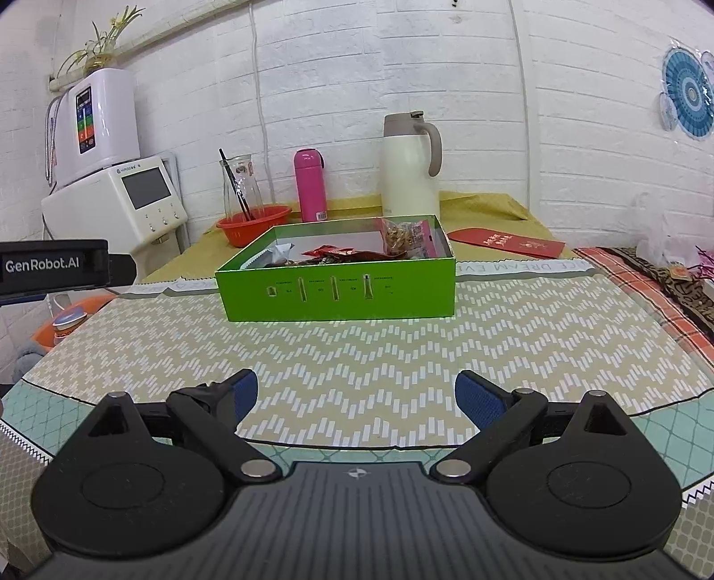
Please report the distance between the lens and the red envelope at (505, 240). 58.4 centimetres, roughly.
Would point (217, 69) be farther from the viewpoint than the green box at (338, 291)? Yes or no? yes
The pink-edged nut packet at (403, 234) closer than 30 centimetres to the lens? Yes or no? no
the camera and point (417, 417) more than 20 centimetres apart? Yes or no? yes
Give me the range from the camera to point (208, 479). About 4.9 centimetres from the camera.
Between point (93, 263) and the red envelope at (505, 240), how far is it? Somewhere around 62.2 centimetres.
Along the viewing direction, how far away is point (526, 422)? Around 7.0 centimetres.
